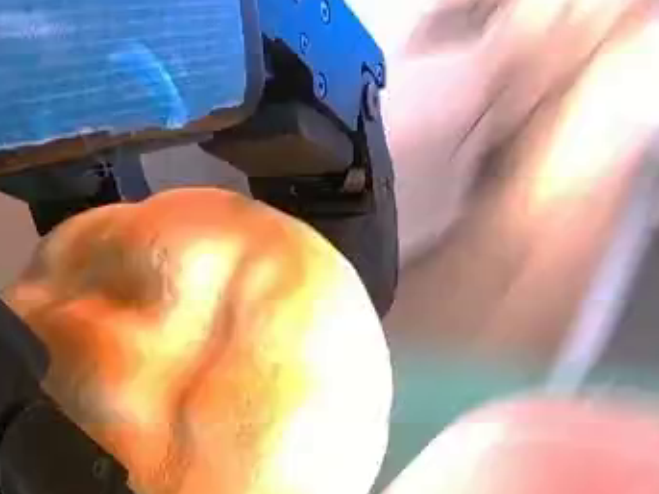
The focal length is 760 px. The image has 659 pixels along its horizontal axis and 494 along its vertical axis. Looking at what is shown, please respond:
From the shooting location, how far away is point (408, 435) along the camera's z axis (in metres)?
0.419

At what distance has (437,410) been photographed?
440mm

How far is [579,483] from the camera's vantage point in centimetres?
31.6

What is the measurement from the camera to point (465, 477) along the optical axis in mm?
292

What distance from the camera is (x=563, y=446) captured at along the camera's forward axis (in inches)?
12.34

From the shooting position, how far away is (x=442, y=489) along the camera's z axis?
0.282 meters
